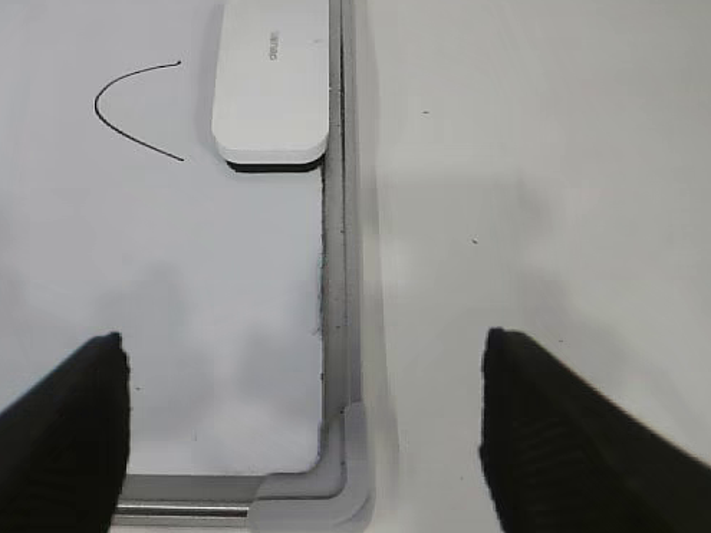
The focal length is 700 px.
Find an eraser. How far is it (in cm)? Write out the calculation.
Location: (269, 81)
Edge pixels: (214, 81), (331, 81)
Span in the image = 331 - 214 = 117 px
Real span ~ 6.4 cm
Distance from the camera = focal length * real span / span in the image = 700 * 6.4 / 117 = 38.3 cm
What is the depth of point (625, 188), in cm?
38.6
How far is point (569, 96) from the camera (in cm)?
42.6
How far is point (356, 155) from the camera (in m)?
0.397
